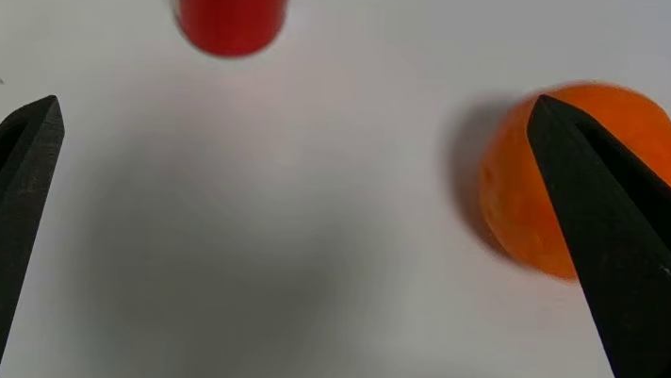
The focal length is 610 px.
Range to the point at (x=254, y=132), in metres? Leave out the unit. 0.280
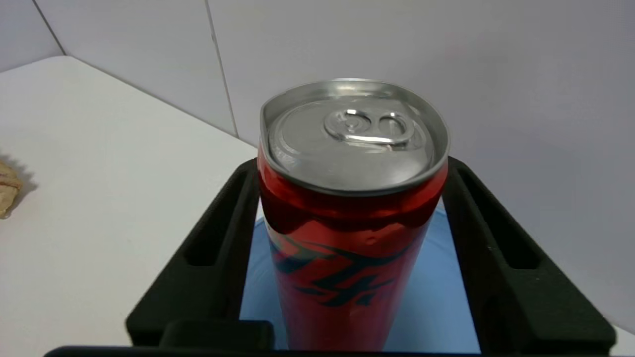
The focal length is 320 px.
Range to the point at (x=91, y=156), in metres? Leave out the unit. 0.337
